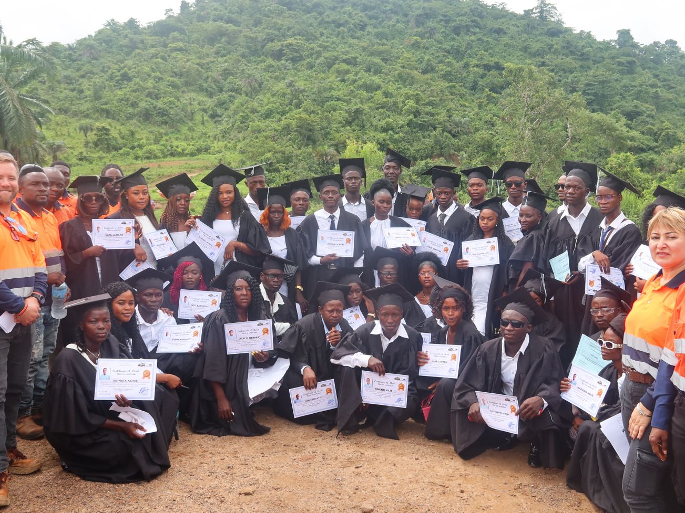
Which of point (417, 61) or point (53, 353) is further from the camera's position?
point (417, 61)

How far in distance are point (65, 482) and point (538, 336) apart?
4.42 meters

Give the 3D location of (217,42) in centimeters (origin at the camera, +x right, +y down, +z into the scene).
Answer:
(-1400, -2416, 7182)

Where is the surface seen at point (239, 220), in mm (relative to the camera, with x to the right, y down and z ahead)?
(-1319, -462, 8196)

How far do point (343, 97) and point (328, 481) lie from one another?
35823 millimetres

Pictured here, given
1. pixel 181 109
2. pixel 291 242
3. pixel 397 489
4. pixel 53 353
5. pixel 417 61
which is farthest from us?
pixel 417 61

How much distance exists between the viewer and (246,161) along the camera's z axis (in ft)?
105

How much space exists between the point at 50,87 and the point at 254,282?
2059 inches

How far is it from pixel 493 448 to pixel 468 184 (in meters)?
3.72

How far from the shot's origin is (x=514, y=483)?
557cm

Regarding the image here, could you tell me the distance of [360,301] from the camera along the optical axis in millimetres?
7705

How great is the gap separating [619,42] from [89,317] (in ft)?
282

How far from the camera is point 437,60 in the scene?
5877cm

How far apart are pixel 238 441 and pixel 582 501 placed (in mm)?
3337

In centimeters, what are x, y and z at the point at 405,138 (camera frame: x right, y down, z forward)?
(319, -599, 3183)

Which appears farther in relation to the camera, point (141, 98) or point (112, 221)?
point (141, 98)

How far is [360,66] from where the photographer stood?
52895 millimetres

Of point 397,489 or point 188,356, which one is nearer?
point 397,489

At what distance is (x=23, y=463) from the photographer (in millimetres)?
5426

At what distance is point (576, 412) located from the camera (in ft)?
18.7

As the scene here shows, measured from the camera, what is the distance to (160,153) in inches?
1491

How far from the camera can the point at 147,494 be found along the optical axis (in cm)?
527

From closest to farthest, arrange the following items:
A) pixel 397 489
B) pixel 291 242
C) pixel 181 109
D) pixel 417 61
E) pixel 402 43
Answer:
pixel 397 489 → pixel 291 242 → pixel 181 109 → pixel 417 61 → pixel 402 43
